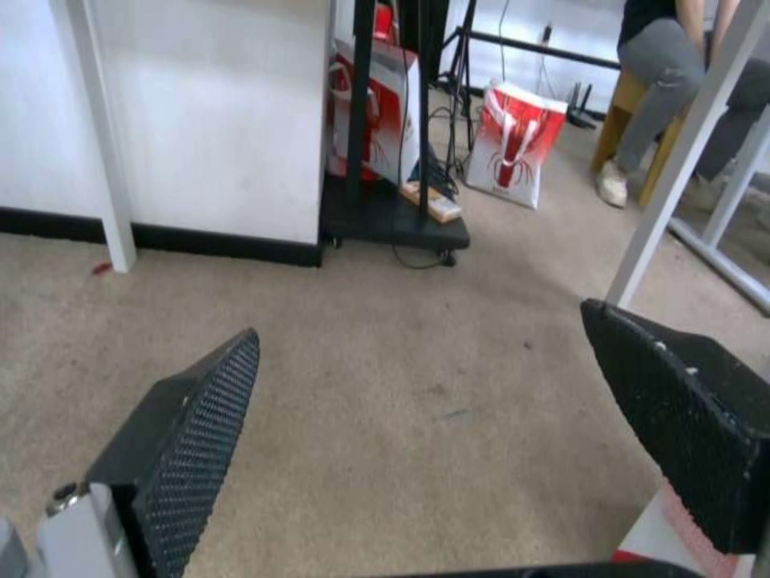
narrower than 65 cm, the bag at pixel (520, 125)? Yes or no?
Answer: yes
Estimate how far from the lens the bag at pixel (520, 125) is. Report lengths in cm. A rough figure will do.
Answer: about 140 cm
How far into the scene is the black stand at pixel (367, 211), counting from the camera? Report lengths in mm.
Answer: about 1079 mm
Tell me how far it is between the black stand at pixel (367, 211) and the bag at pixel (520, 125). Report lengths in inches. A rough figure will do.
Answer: about 27 in
